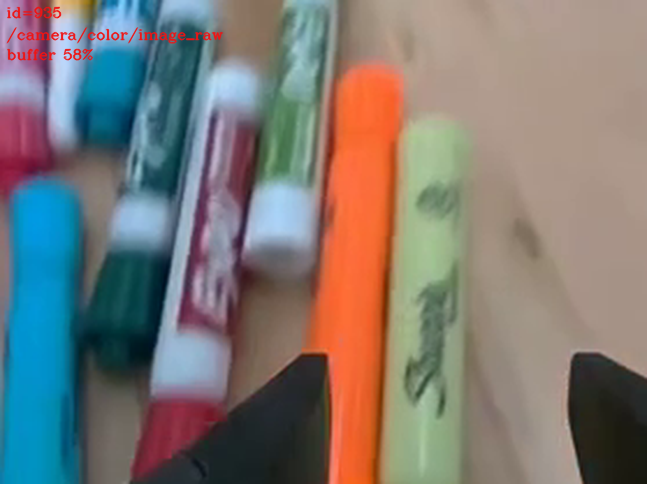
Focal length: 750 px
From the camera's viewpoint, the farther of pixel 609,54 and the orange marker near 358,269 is pixel 609,54.
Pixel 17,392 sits 0.167 meters from the camera.
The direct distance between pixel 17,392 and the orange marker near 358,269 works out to 0.079 meters.
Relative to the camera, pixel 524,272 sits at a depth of 0.183 meters.
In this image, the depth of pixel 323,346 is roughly 0.162 meters.
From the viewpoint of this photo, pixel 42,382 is 0.169 meters away.
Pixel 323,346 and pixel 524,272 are 0.056 meters apart.
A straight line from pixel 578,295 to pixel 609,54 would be 0.081 meters long.
